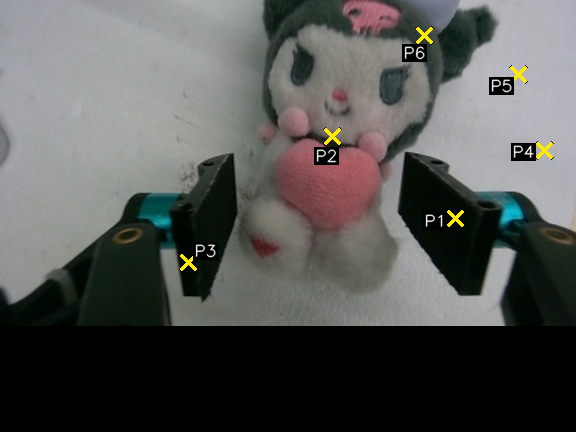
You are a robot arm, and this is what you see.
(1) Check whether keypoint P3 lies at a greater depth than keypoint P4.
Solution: Nope.
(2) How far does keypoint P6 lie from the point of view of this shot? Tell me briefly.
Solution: The range from the camera to keypoint P6 is 0.089 meters.
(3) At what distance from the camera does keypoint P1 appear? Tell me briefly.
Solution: From the viewpoint of this photo, keypoint P1 is 0.071 meters away.
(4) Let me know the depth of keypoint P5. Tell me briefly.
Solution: Keypoint P5 appears at a camera distance of 0.148 meters.
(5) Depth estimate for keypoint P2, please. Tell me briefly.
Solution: Along the camera's viewing axis, keypoint P2 is 0.092 meters out.
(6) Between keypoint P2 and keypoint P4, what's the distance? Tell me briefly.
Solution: As the crow flies, keypoint P2 to keypoint P4 is 0.120 meters.
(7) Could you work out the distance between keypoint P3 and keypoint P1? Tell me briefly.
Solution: The straight-line distance between keypoint P3 and keypoint P1 is 0.064 meters.
